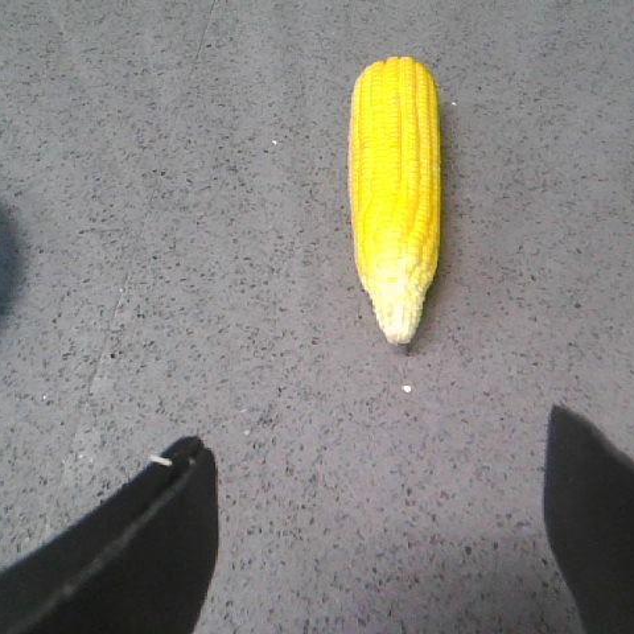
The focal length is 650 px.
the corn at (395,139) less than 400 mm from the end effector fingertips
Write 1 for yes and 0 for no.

1

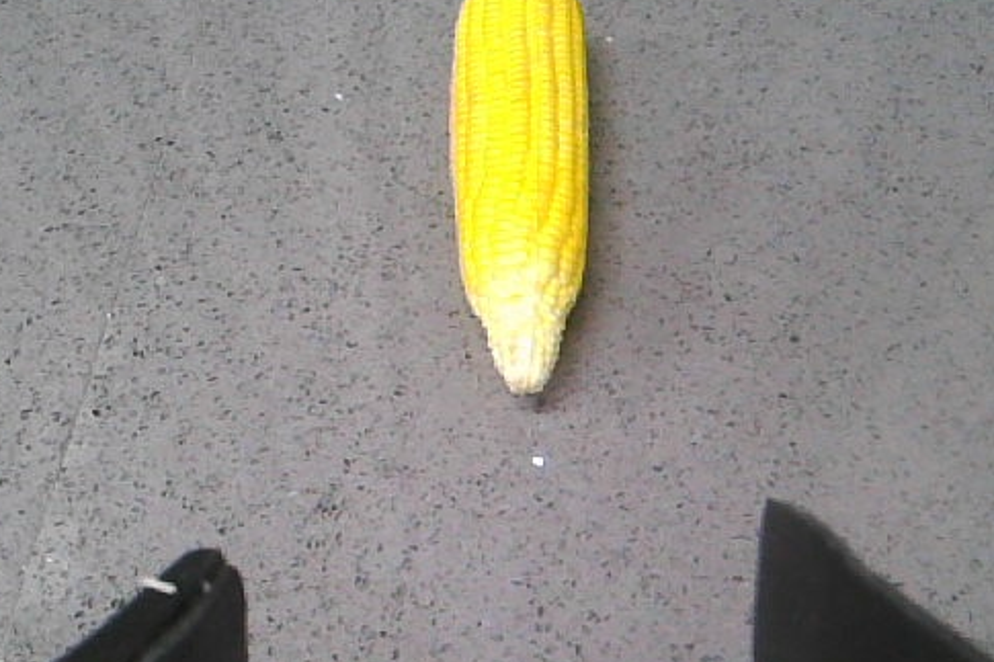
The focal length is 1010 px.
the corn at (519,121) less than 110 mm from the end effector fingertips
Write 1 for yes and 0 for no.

0

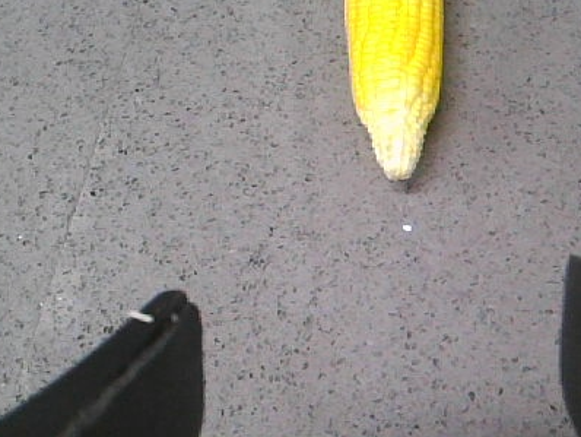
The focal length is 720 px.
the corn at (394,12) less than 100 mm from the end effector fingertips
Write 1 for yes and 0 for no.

0

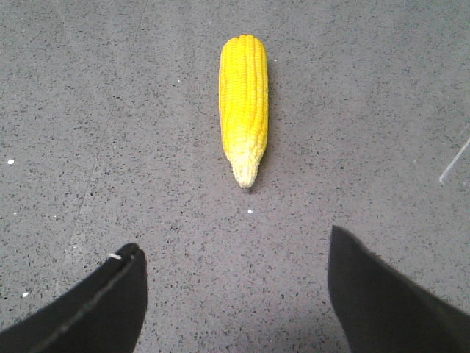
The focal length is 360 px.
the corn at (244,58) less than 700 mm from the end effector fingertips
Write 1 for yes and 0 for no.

1

